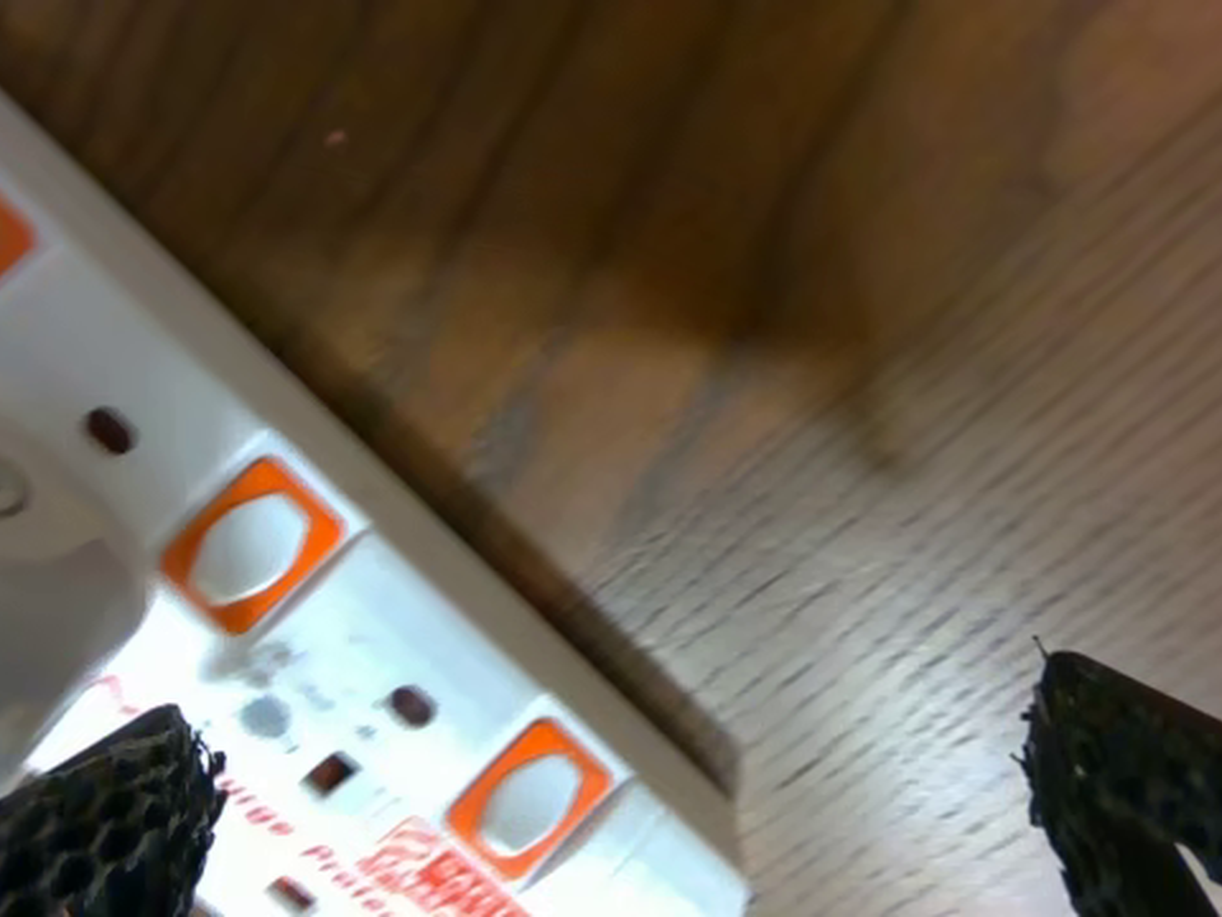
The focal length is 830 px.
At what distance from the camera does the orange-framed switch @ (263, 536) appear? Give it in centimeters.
10.9 centimeters
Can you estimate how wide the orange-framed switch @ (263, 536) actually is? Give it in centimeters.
2.1 centimeters
